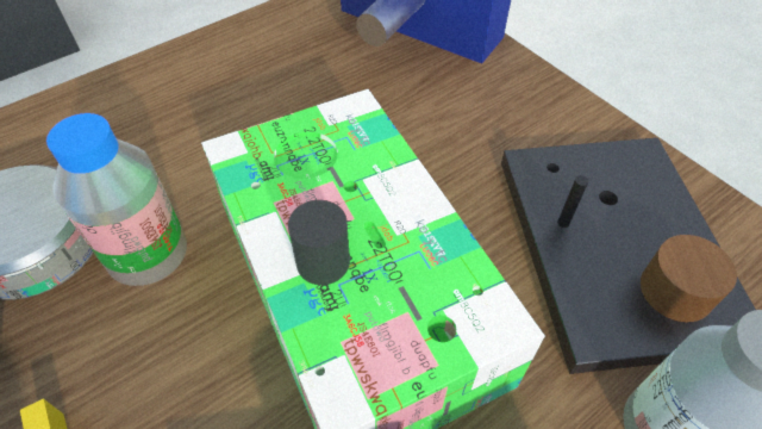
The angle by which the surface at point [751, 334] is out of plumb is 90°.
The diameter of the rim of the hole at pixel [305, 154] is 37 mm.
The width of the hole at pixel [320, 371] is 5 mm.
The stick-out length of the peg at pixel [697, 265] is 28 mm.
